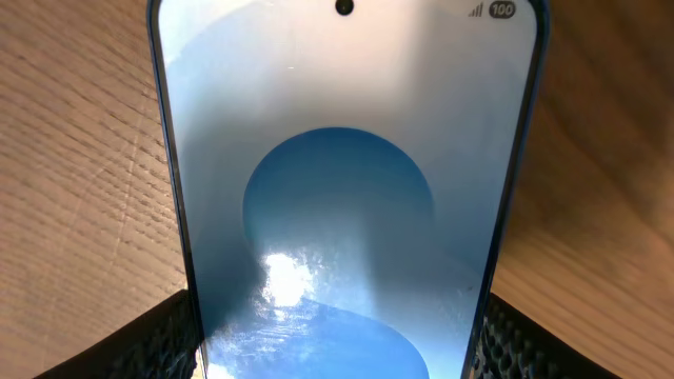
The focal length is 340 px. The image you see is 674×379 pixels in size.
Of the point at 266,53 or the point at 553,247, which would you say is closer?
the point at 266,53

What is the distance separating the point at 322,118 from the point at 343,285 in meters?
0.041

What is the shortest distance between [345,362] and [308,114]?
6.6cm

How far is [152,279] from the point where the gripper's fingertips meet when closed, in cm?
6.2

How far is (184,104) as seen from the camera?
69 mm

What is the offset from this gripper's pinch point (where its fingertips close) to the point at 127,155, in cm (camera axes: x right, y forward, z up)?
(-5.9, 0.1, 4.3)

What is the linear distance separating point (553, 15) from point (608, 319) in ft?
0.340

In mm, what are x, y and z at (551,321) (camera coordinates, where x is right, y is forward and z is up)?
(74, 118, -46)

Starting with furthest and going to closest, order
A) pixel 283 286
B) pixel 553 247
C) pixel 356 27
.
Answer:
1. pixel 553 247
2. pixel 283 286
3. pixel 356 27

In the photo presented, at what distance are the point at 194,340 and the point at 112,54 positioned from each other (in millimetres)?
77

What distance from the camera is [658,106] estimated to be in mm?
92

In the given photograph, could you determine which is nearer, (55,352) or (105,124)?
(105,124)

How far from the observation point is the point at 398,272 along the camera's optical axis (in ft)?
0.268

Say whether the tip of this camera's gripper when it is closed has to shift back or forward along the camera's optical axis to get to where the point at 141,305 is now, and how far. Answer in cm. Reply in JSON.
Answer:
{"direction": "forward", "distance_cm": 1.9}

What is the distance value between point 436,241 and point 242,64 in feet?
0.184

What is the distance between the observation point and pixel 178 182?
0.075 metres

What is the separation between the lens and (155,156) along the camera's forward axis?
9.6 centimetres

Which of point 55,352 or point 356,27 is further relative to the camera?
point 55,352

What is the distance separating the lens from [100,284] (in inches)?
4.39

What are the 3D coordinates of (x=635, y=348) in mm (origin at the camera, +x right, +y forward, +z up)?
(107, 123, -58)

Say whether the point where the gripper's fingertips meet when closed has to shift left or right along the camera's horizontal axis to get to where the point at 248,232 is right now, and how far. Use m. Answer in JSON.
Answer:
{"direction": "left", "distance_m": 0.020}

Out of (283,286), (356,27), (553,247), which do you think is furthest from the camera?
(553,247)

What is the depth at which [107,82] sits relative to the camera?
0.089 metres

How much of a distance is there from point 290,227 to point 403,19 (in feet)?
0.159

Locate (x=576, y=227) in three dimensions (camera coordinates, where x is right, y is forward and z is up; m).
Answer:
(0.074, 0.105, -0.012)

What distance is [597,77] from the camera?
0.294 feet

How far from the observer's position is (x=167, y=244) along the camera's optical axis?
10.6cm
